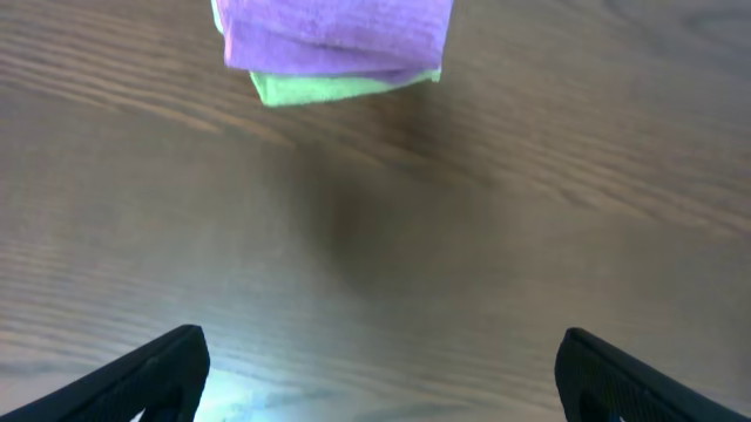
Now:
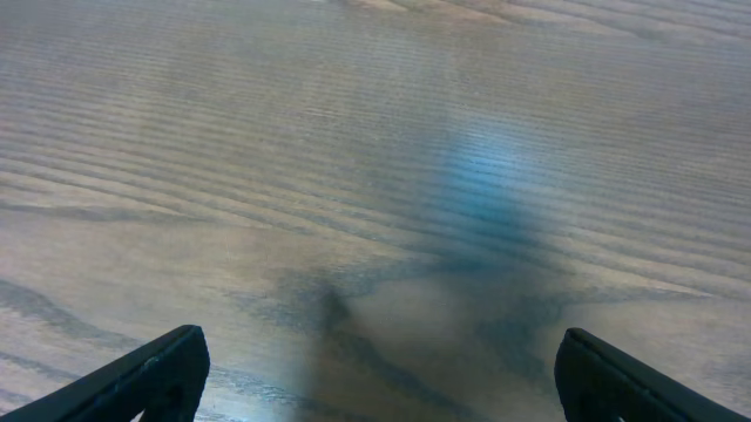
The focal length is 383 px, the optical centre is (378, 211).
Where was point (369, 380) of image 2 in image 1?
out of view
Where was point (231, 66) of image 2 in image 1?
[134, 209]
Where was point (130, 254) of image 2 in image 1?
hidden
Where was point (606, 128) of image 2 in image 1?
[437, 277]
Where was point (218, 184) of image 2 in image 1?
[131, 333]
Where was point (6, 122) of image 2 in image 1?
out of view
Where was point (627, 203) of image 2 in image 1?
[439, 340]
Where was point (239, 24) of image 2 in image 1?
[139, 158]
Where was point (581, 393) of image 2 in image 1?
on the gripper
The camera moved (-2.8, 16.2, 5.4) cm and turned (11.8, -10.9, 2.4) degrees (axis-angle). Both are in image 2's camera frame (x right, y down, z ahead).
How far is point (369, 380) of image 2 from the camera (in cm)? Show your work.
Match in image 1: out of view, so can't triangulate
Depth ~ 17.0 cm
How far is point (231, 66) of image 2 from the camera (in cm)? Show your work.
Match in image 1: (134, 209)
Lens distortion: small
Without the rotation = (134, 209) rotated by (-11.8, 10.9, -2.4) degrees = (224, 294)
Shift in y = 294 - 66 = 228 px
Pixels from centre = 294 - 211 = 83 px
Depth = (focal length * move down - pixels from centre * move ahead) / shift = (383 * 16.2 - 83 * 5.4) / 228 = (6204.6 - 448.2) / 228 = 5756.4 / 228 = 25.2 cm
